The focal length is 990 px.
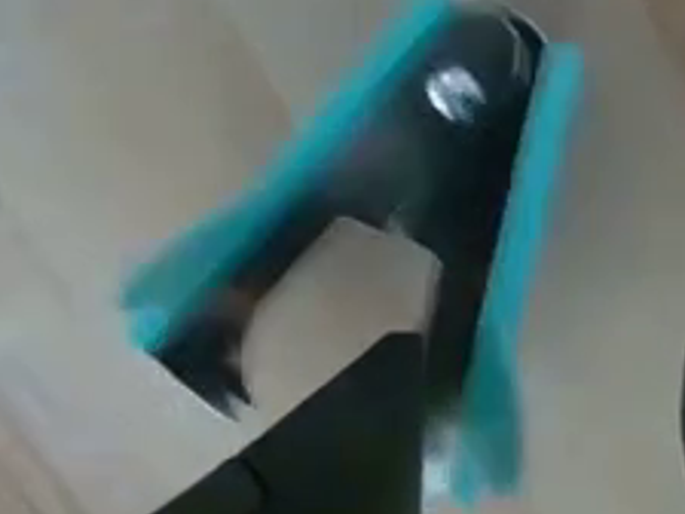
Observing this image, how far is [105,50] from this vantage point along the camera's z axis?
0.402 ft

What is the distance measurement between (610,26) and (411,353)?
0.041m

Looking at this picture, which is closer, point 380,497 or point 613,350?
point 380,497

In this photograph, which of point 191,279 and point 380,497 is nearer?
point 380,497

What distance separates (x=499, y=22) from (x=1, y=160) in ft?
0.234

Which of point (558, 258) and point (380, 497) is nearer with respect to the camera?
point (380, 497)

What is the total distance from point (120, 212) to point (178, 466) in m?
0.040

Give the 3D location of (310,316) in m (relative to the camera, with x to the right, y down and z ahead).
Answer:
(-0.004, 0.008, 0.131)

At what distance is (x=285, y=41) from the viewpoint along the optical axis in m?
0.116

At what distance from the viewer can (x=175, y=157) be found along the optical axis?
0.126 m

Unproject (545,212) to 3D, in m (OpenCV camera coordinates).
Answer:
(0.024, -0.005, 0.116)

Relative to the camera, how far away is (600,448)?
0.128m

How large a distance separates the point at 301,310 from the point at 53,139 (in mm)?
38

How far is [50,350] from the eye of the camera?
0.477 feet

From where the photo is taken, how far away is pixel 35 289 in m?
0.141

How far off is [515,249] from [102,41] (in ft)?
0.189

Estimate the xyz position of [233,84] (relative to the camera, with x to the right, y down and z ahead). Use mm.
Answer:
(-13, -21, 120)

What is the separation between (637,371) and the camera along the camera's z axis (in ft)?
0.398

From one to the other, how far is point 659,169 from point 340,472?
5.7 cm

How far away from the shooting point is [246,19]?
0.116 meters

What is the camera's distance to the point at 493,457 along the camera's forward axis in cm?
10.4
